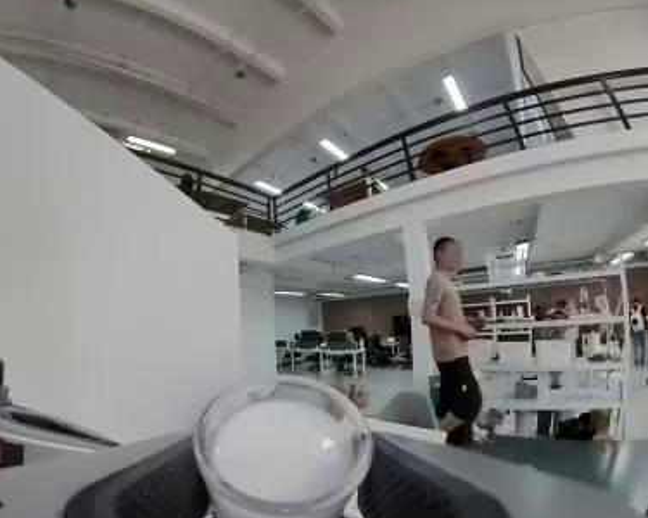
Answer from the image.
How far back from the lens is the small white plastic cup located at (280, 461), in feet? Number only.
0.2
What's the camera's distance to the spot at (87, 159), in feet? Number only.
3.6
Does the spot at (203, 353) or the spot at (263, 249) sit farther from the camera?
spot at (263, 249)
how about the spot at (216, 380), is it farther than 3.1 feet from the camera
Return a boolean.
true
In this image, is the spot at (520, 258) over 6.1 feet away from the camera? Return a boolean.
true
